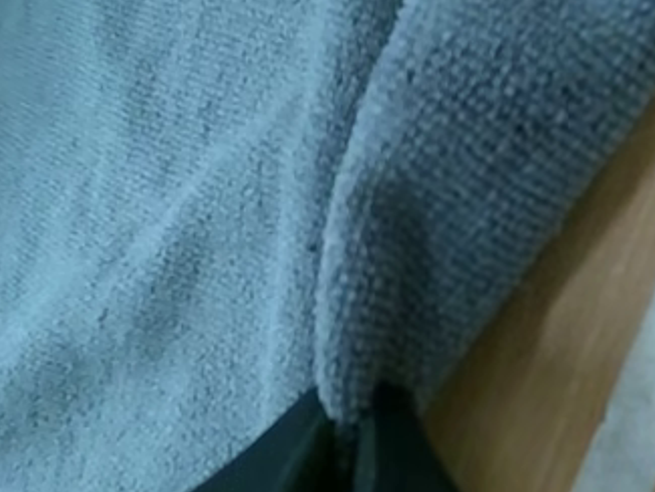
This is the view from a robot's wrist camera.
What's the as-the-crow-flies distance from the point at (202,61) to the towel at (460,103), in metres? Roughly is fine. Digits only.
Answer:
0.09
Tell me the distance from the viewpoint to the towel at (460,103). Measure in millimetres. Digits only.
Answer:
112
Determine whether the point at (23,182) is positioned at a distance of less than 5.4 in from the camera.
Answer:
No.
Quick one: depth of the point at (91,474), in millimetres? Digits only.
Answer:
194
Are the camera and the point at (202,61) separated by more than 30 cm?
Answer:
No.
